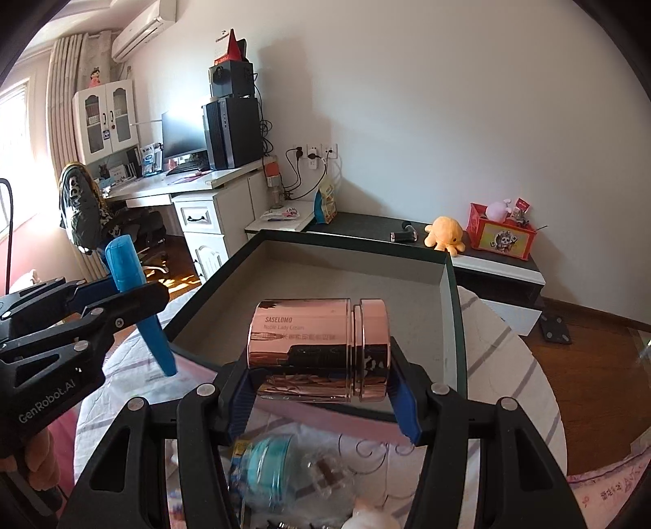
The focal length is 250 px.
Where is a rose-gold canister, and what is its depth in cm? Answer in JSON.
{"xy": [317, 349], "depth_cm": 9.1}
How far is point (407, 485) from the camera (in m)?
0.137
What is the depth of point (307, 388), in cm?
9.2
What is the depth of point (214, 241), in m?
1.106
